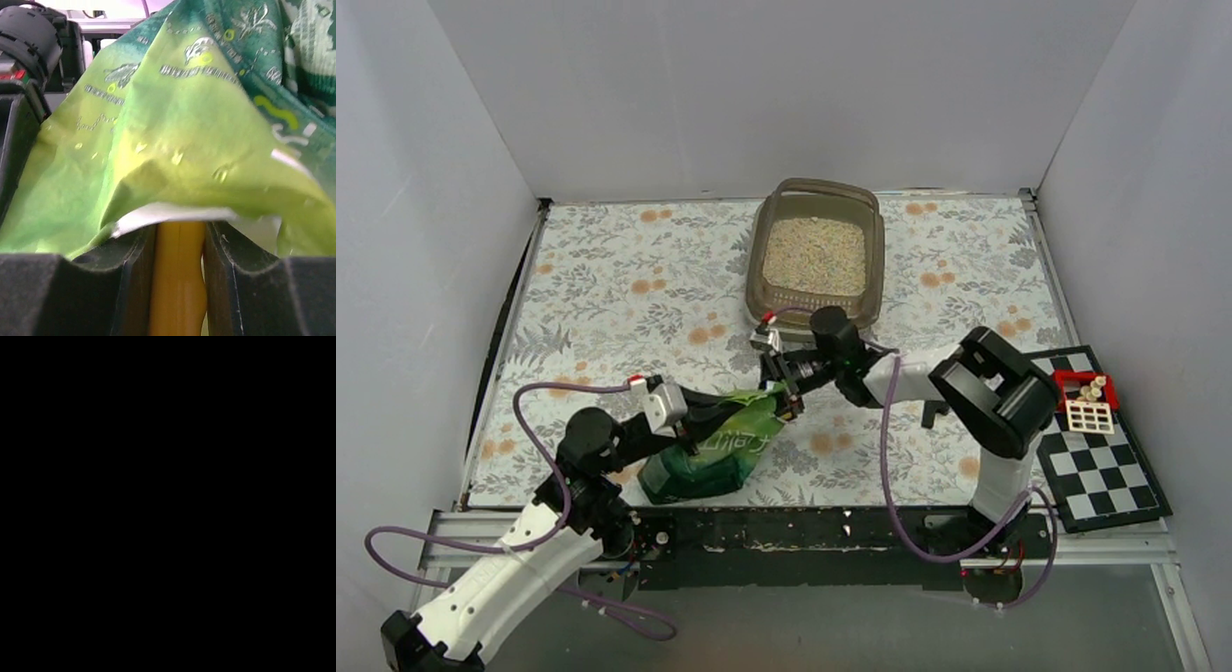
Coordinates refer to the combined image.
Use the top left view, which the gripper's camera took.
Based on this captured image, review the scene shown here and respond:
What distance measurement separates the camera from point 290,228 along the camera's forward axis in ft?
0.34

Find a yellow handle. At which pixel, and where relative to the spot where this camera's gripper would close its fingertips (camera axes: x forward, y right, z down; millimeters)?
(178,294), offset (-50, -3, 25)

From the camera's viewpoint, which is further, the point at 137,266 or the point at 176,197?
the point at 176,197

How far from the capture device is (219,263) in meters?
0.07

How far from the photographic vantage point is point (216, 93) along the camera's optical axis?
11.1 centimetres

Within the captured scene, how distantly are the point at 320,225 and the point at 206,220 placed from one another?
4.2 centimetres

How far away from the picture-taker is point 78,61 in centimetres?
30.2

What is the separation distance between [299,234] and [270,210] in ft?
0.05

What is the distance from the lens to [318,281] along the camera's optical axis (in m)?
0.03

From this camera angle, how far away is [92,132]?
6.32 inches

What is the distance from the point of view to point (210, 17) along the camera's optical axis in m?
0.14

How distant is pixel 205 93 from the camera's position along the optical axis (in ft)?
0.36

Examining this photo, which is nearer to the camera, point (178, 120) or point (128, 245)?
point (128, 245)

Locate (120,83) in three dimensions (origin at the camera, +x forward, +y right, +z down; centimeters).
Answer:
(15.7, -2.7, -4.8)

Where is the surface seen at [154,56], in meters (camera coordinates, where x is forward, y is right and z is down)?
(0.128, -0.006, -0.052)

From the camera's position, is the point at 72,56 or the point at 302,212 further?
the point at 72,56

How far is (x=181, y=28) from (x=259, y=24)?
0.140ft

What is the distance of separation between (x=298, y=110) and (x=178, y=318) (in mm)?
108
